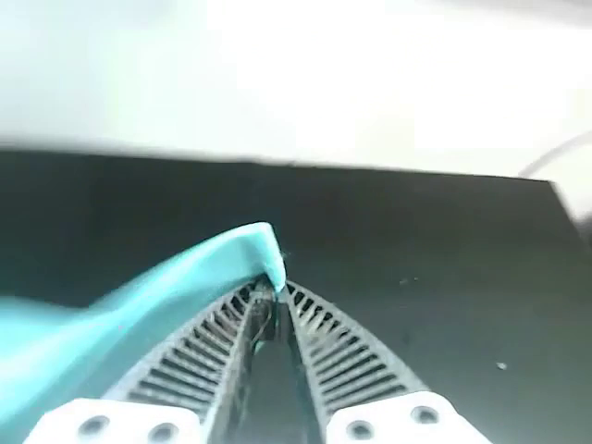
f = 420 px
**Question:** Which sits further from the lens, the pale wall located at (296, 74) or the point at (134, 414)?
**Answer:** Comparing the point at (134, 414) with the pale wall located at (296, 74), the object at greater depth is the pale wall located at (296, 74).

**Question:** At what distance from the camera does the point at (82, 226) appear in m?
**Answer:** The estimated depth of the point at (82, 226) from the camera is 0.403 meters.

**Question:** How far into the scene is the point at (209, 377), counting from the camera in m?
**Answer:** Relative to the camera, the point at (209, 377) sits at a depth of 0.089 meters.

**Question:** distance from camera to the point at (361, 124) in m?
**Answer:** From the viewpoint of this photo, the point at (361, 124) is 0.510 meters away.

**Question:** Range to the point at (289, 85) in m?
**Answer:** From where the picture was taken, the point at (289, 85) is about 0.466 meters away.

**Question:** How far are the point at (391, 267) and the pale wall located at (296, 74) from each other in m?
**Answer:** The straight-line distance between the point at (391, 267) and the pale wall located at (296, 74) is 0.230 meters.

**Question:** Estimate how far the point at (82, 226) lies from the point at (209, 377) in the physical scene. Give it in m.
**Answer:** The point at (82, 226) lies at a distance from the point at (209, 377) of about 0.364 meters.

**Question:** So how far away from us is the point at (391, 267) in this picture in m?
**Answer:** From the lens, the point at (391, 267) is about 0.435 meters away.

